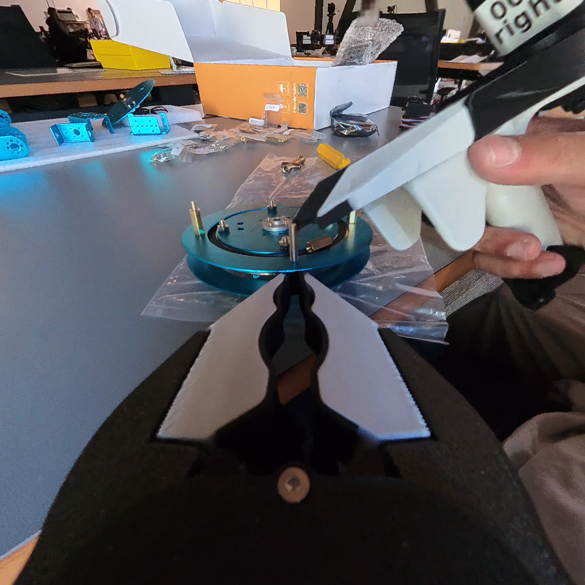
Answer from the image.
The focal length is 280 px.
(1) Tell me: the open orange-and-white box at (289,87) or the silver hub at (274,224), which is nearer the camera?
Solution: the silver hub
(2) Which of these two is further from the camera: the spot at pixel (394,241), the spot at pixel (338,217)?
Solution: the spot at pixel (394,241)
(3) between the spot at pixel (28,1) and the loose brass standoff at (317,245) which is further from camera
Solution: the spot at pixel (28,1)
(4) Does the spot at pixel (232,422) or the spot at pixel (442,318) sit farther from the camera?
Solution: the spot at pixel (442,318)
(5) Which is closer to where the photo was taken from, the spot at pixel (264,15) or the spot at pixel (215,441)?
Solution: the spot at pixel (215,441)
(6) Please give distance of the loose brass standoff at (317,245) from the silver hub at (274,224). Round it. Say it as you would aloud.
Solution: four centimetres
